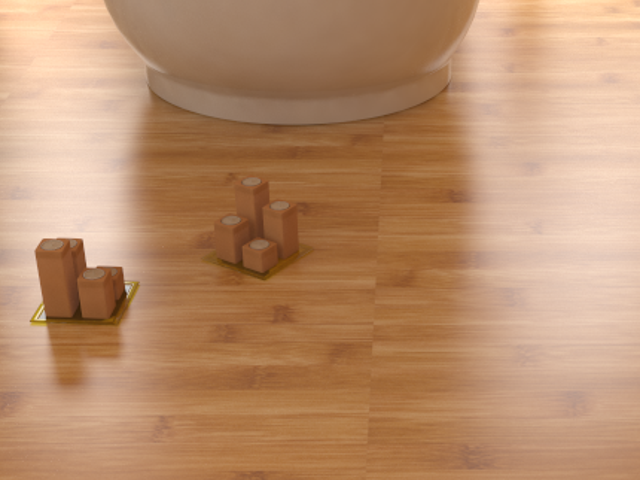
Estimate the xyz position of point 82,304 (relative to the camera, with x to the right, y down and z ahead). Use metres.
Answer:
(-0.38, 0.11, 2.18)

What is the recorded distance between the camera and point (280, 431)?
189cm

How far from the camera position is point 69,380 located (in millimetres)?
2031

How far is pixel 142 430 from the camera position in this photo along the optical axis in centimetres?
191

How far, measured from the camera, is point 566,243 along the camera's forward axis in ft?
7.78

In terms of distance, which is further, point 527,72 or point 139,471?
point 527,72

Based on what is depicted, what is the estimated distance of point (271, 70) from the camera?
8.96 feet

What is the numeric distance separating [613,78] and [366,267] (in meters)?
1.09

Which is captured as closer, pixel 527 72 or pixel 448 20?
pixel 448 20

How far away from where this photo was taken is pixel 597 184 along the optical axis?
2.59 meters

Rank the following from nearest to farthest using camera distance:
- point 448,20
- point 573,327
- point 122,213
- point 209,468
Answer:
point 209,468 → point 573,327 → point 122,213 → point 448,20

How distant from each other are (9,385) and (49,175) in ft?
2.44

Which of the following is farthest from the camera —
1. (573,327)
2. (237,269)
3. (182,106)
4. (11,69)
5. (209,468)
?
(11,69)

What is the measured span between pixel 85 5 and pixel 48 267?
64.0 inches

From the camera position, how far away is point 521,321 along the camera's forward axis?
7.01 ft

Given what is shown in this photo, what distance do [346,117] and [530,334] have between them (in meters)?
0.93

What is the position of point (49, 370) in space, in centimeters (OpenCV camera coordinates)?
(-41, 20, 206)

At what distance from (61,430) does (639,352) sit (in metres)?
0.88

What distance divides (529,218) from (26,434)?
102cm

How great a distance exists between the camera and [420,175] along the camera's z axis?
2.65 m

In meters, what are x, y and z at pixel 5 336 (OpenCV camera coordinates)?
(-0.49, 0.15, 2.15)

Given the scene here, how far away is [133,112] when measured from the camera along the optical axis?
9.72 ft

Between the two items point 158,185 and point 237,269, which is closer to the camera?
point 237,269
